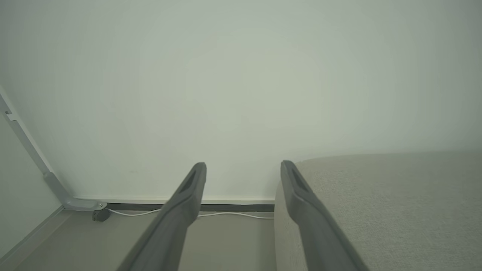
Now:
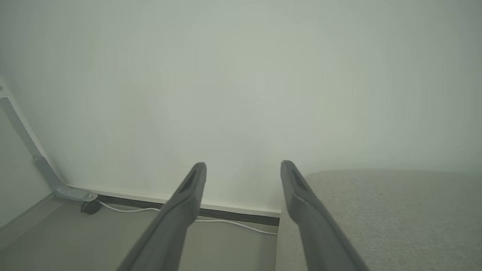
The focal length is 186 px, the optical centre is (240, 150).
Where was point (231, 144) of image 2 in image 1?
[228, 146]
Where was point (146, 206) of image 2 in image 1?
[154, 208]
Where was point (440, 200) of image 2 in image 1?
[380, 171]
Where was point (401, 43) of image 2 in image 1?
[351, 62]
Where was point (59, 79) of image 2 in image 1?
[70, 101]
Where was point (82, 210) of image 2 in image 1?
[94, 219]
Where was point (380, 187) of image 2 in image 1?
[342, 167]
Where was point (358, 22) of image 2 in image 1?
[319, 48]
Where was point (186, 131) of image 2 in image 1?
[190, 138]
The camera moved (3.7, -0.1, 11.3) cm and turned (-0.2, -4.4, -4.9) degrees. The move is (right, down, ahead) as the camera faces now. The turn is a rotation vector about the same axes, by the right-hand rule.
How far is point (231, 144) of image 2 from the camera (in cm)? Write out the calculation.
Match in image 1: (228, 146)
Lens distortion: small
Without the rotation = (228, 146) rotated by (0.2, 4.4, 4.9) degrees = (243, 145)
Parallax in x = 243 − 231 = 12 px
Pixels from centre = 243 − 240 = 3 px
Depth = (focal length × move right − pixels from centre × move ahead) ÷ parallax = (186 × 3.7 − 3 × 11.3) ÷ 12 = (688.2 − 33.9) ÷ 12 = 654.3 ÷ 12 = 54.5 cm
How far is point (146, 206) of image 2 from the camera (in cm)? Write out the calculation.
Match in image 1: (154, 208)
Lens distortion: small
Without the rotation = (154, 208) rotated by (0.2, 4.4, 4.9) degrees = (166, 199)
Parallax in x = 166 − 146 = 20 px
Pixels from centre = 166 − 240 = -74 px
Depth = (focal length × move right − pixels from centre × move ahead) ÷ parallax = (186 × 3.7 − (-74) × 11.3) ÷ 20 = (688.2 − (-836.2)) ÷ 20 = 1524.4 ÷ 20 = 76.2 cm
